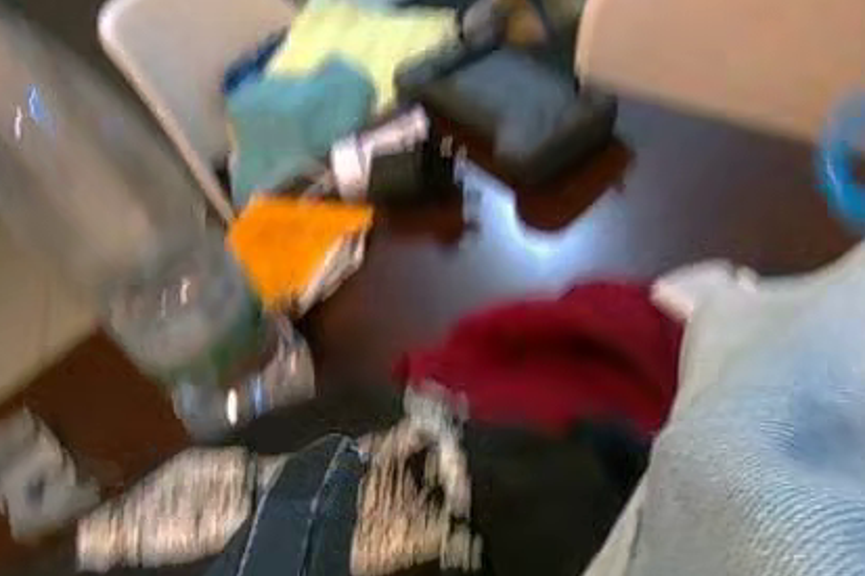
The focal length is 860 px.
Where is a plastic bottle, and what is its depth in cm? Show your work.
Location: (42, 151)
Edge pixels: (31, 245), (159, 133)
Span in the image = sqrt((159 - 31)^2 + (245 - 133)^2) = 170 px
True span: about 7.2 cm
Depth = focal length * true span / span in the image = 860 * 7.2 / 170 = 36.4 cm
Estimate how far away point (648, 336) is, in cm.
32.3
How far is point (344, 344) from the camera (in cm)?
53.2
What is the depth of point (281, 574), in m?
0.082
